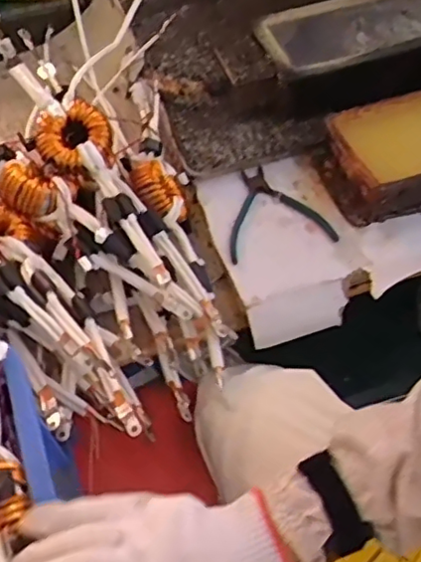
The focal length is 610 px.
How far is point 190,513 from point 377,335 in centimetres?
119.9

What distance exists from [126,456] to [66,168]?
1.030 ft

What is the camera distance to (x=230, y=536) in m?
0.406

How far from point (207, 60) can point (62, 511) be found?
2.412ft

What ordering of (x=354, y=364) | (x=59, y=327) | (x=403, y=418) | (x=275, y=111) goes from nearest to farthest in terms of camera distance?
(x=403, y=418) < (x=59, y=327) < (x=275, y=111) < (x=354, y=364)

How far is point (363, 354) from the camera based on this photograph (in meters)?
1.575

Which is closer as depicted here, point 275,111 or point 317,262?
point 317,262

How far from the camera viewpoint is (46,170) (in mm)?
658

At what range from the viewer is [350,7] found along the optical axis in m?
0.853

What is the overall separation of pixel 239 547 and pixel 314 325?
33.8cm

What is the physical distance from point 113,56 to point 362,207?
42.3 centimetres

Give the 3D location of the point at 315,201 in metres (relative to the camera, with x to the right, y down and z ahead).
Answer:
(0.130, -0.099, 0.749)

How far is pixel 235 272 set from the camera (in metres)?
0.700

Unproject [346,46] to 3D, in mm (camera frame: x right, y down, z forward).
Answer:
(185, -320, 811)

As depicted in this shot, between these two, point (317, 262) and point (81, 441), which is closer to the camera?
point (81, 441)

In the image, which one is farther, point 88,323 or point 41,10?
point 41,10

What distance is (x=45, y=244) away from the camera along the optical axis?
2.119 ft

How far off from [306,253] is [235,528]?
1.269 feet

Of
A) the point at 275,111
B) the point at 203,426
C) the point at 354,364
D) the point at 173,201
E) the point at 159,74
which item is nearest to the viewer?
the point at 203,426

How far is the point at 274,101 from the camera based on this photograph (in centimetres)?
80.3

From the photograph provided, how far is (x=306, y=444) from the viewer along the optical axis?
576 millimetres

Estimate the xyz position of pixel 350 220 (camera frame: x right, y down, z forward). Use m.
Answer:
(0.170, -0.074, 0.735)

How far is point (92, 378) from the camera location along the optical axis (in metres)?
0.572
